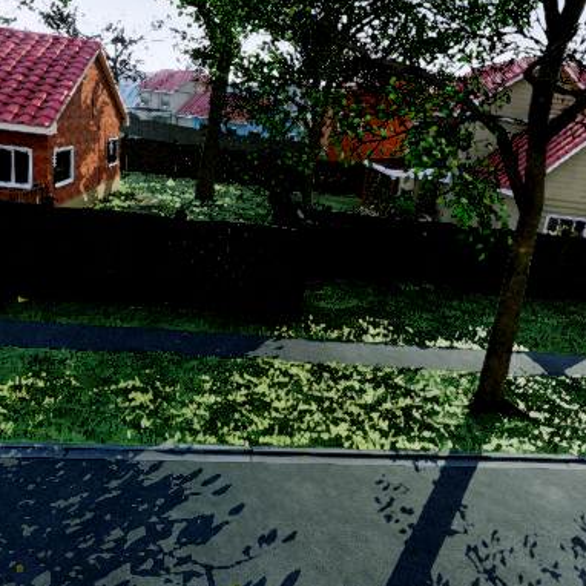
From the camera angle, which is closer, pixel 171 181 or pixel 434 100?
pixel 434 100

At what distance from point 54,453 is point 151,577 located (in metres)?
2.79

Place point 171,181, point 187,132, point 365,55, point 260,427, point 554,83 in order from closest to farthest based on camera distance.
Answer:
point 554,83 < point 260,427 < point 365,55 < point 171,181 < point 187,132

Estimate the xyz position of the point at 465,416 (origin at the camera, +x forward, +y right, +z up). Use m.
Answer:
(9.79, 3.43, -2.40)

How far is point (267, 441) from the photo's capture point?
27.9 feet

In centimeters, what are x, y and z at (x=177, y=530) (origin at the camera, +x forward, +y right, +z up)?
(669, -147, -302)

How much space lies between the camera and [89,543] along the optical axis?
6.38 m

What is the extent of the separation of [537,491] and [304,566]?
4170 mm

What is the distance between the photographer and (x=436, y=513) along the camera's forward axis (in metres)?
7.39

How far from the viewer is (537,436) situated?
372 inches

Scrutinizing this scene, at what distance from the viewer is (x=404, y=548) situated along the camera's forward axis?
6.74 metres

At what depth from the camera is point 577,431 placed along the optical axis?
970cm

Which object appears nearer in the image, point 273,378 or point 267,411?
point 267,411

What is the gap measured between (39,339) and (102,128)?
50.4 ft

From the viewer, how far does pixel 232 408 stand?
9.18 meters

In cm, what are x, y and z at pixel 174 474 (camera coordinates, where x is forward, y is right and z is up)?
(762, -174, -265)

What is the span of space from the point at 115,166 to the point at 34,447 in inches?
825

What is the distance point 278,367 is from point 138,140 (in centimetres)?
2690

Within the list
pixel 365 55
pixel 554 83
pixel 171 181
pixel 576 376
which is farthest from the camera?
pixel 171 181

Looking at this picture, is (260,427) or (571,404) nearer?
(260,427)

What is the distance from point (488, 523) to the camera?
7290 mm

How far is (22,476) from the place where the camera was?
7.30 metres

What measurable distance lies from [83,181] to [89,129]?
229 centimetres
